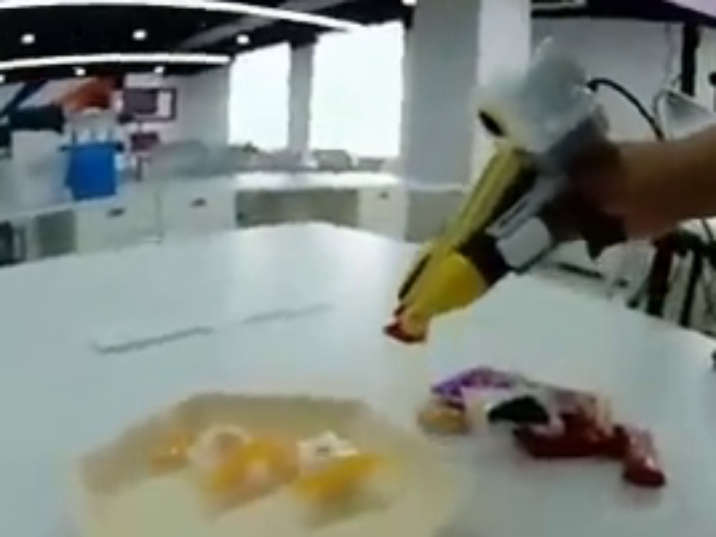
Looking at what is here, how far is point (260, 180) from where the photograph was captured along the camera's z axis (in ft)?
11.419

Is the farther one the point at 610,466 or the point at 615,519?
the point at 610,466

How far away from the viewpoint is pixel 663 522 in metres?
0.303

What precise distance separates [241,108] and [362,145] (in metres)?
1.601

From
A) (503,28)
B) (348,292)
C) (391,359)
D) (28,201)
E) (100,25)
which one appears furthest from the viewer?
(100,25)

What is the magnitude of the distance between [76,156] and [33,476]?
7.862 feet

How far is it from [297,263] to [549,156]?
666 millimetres

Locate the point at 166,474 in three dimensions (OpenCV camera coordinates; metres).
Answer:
(-0.118, 0.123, 0.316)

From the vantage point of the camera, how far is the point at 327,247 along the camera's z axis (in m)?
1.127

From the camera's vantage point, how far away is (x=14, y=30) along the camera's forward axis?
5156 millimetres

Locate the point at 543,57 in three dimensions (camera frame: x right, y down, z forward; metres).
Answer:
(0.119, -0.143, 0.337)

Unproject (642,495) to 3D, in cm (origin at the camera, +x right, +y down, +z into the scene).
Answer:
(20.2, 14.4, 33.4)

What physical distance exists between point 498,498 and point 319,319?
1.226ft

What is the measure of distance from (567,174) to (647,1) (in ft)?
2.302

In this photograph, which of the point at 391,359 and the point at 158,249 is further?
the point at 158,249

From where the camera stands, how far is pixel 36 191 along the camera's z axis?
89.04 inches

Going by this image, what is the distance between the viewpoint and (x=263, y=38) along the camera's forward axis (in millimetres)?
6380

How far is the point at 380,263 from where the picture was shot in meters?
1.004

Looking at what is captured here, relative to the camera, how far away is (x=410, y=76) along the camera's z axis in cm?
489.6

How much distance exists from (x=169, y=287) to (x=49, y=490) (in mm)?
517

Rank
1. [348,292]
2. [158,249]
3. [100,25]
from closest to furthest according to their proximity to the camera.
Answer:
[348,292], [158,249], [100,25]

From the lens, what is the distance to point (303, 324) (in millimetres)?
644
